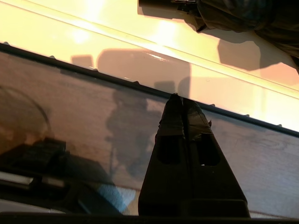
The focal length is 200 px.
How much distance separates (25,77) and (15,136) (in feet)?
0.504

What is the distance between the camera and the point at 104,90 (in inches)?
20.24

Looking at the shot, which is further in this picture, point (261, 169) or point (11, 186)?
point (261, 169)

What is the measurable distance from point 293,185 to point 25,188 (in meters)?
0.697

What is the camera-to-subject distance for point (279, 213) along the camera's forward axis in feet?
1.959

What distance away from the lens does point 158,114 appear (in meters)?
0.535

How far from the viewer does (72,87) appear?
50.9 cm

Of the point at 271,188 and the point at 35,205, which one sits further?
the point at 271,188

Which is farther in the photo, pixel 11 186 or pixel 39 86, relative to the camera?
pixel 39 86

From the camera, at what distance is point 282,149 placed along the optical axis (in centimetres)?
56.1

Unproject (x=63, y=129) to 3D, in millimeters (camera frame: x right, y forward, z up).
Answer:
(-221, 529, -45)

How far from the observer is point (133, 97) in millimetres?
521

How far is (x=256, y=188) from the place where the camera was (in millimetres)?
580

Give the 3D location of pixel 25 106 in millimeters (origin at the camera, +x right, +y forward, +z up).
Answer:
(-307, 513, 14)

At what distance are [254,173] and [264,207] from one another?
12.4 cm

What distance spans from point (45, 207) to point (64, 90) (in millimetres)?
293

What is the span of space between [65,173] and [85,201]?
234 millimetres

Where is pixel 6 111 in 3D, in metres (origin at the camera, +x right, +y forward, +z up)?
(-0.351, 0.513, 0.001)

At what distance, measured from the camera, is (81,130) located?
531mm

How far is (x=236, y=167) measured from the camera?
0.567 metres

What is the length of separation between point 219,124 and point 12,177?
0.468 meters
